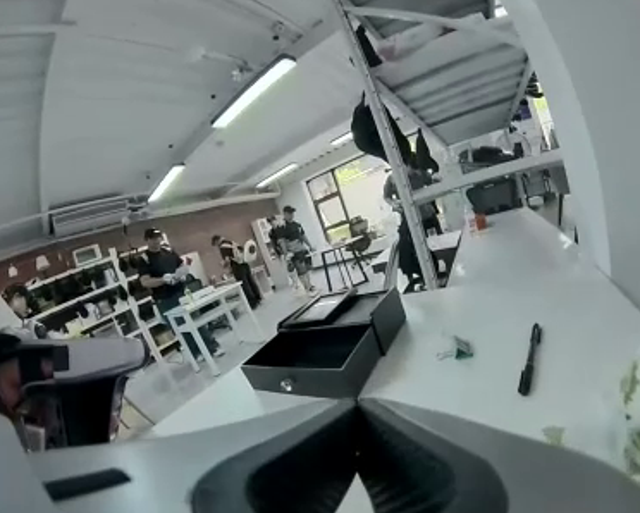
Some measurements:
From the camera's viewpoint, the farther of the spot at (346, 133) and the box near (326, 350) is the spot at (346, 133).
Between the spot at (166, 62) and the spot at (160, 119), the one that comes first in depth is the spot at (166, 62).
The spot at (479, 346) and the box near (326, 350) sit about 0.28 m from each other.
